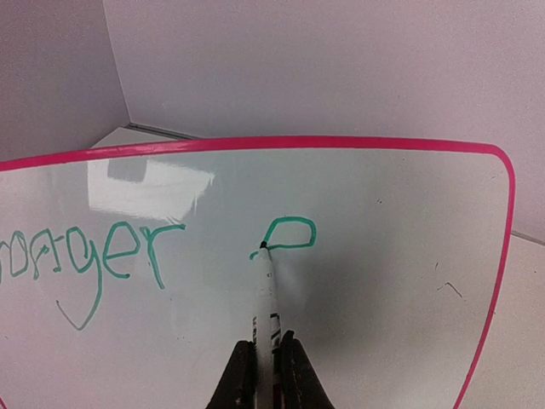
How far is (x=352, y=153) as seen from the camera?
13.2cm

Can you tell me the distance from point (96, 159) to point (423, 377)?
23.6 centimetres

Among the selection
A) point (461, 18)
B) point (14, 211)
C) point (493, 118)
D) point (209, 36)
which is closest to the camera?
point (14, 211)

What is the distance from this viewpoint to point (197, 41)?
0.50m

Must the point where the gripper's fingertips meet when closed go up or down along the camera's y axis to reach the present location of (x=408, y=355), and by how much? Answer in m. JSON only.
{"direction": "down", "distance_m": 0.042}

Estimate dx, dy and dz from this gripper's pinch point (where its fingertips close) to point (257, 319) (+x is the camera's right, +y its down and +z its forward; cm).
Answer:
(-0.5, -1.1, 0.5)

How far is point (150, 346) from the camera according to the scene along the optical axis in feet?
0.47

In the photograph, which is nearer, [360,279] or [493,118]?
[360,279]

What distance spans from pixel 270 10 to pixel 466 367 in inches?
20.40

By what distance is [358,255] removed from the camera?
0.457ft

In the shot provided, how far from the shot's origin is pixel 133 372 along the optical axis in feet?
0.47

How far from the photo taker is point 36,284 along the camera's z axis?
135 millimetres

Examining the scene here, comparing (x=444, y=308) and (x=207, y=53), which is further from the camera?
(x=207, y=53)

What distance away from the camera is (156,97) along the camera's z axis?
26.04 inches

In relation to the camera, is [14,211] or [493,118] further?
[493,118]

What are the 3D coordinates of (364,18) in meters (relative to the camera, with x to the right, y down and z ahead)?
(0.142, -0.270, 0.350)

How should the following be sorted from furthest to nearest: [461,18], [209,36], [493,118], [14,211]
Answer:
[209,36] → [493,118] → [461,18] → [14,211]

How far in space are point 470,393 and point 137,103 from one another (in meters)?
0.90

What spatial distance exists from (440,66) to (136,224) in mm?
433

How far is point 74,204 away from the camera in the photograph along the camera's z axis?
12.9 centimetres

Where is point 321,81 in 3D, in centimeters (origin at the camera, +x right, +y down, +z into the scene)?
(9.2, -20.6, 45.5)

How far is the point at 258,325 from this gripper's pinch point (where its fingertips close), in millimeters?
11

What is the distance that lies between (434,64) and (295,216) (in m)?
0.38

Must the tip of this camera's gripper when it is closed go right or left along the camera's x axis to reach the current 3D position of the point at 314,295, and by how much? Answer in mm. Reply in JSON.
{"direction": "right", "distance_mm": 22}

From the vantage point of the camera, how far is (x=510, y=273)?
0.36 m

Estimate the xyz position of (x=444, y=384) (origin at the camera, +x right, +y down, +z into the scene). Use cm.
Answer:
(13.0, 13.1, 15.9)

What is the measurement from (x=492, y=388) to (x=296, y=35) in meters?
0.58
